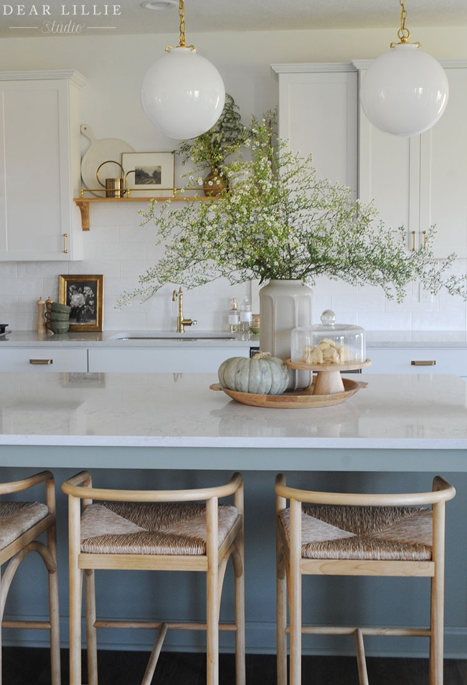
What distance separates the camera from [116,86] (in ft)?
16.0

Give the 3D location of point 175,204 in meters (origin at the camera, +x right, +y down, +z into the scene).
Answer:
(-0.39, -0.92, 4.90)

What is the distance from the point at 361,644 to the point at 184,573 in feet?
2.10

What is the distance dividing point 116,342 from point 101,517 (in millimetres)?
2346

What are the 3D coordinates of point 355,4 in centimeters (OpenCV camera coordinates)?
(70, -195, 427)

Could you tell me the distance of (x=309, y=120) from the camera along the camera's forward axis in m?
4.48

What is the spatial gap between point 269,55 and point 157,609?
3.60 m

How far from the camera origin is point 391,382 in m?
2.84

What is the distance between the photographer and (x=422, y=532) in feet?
6.44

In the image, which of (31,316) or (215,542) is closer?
(215,542)

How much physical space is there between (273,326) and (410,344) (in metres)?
1.86

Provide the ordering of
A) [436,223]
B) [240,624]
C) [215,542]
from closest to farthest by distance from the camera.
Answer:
[215,542] → [240,624] → [436,223]

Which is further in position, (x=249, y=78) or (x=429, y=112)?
(x=249, y=78)

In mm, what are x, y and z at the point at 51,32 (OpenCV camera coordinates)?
(-1180, -2011, 4785)

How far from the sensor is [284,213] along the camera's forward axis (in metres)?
2.56

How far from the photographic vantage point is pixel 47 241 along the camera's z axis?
4660 mm

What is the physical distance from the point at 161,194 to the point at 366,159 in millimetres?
1346

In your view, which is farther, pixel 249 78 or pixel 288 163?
pixel 249 78

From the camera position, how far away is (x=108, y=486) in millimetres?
2514

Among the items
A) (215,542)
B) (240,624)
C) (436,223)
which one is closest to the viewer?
(215,542)

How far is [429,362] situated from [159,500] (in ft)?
9.15

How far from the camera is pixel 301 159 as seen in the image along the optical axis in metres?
4.48

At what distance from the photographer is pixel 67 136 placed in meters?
4.58
